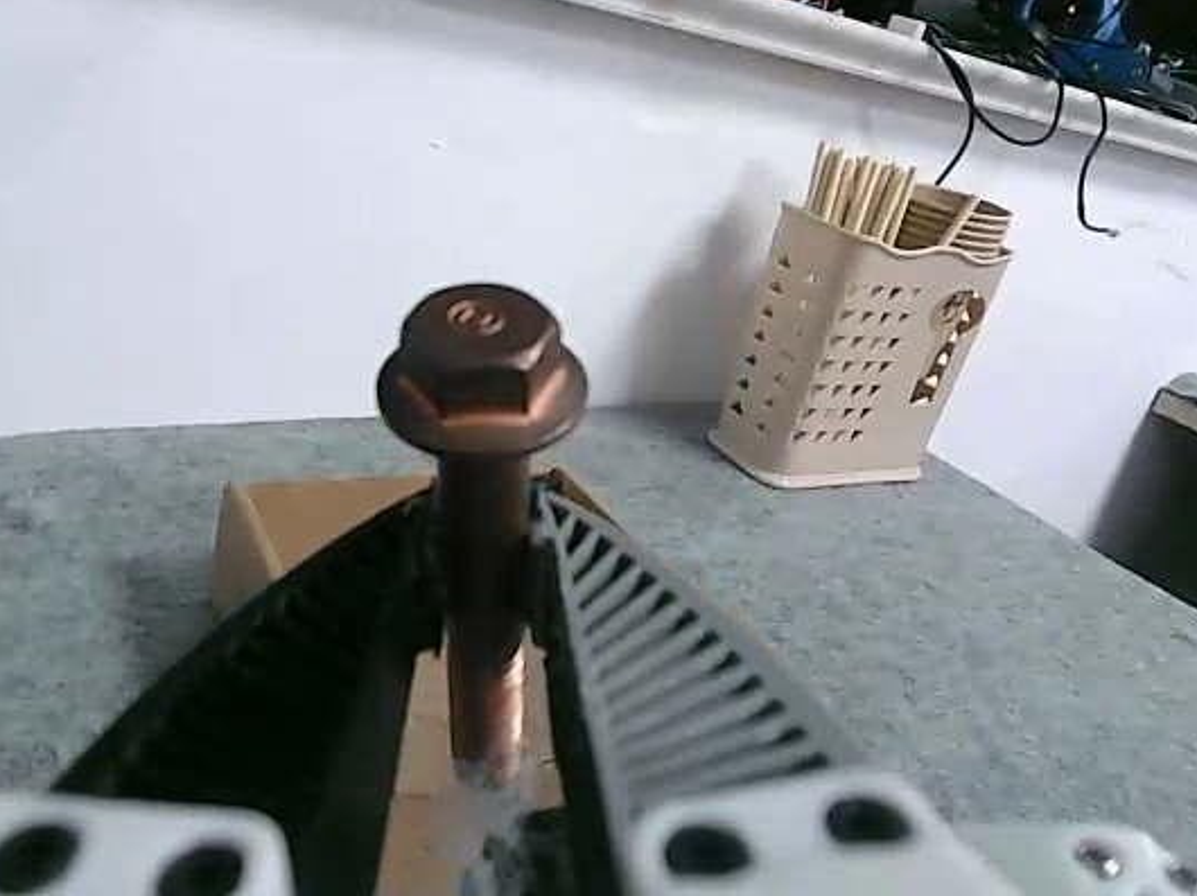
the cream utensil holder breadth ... 145 millimeters.
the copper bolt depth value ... 96 millimeters.
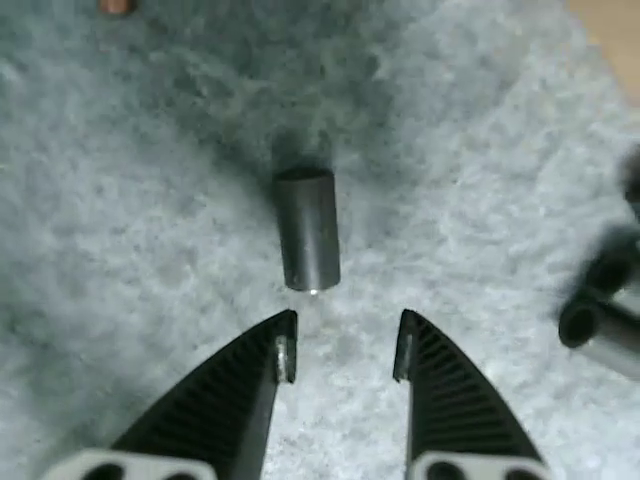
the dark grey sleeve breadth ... 18 millimeters.
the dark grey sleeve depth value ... 135 millimeters.
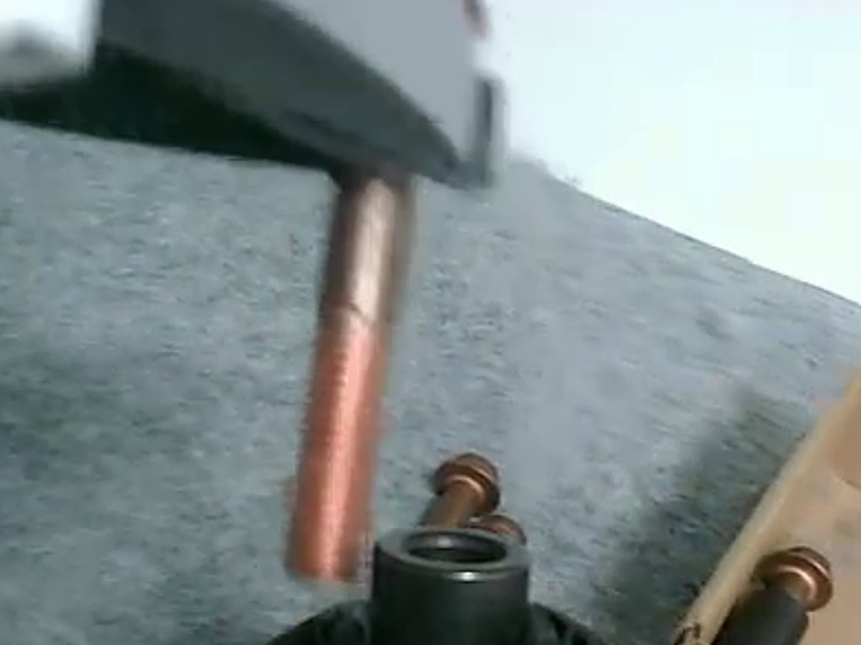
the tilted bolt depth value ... 109 millimeters.
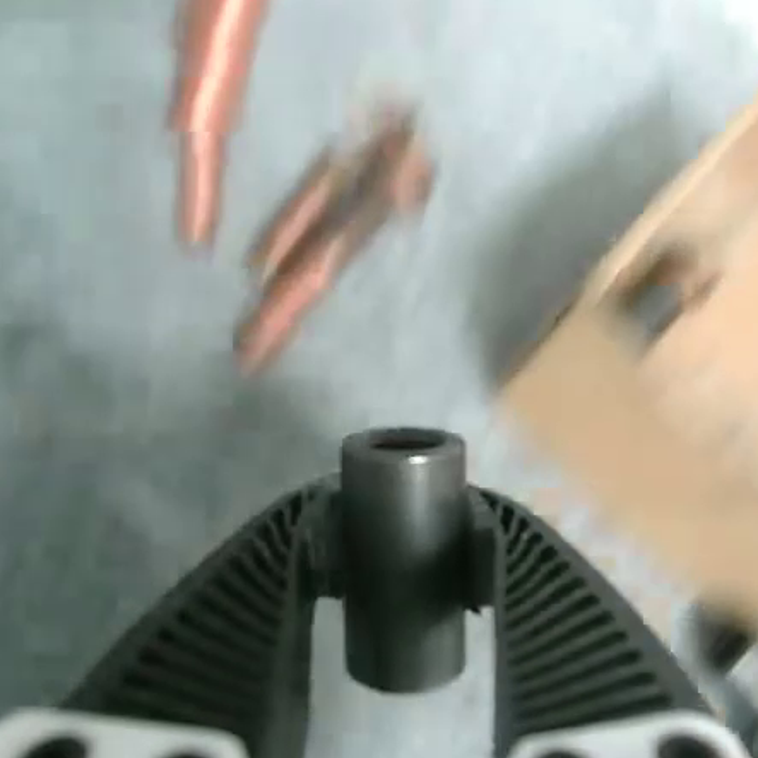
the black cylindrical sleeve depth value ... 111 millimeters.
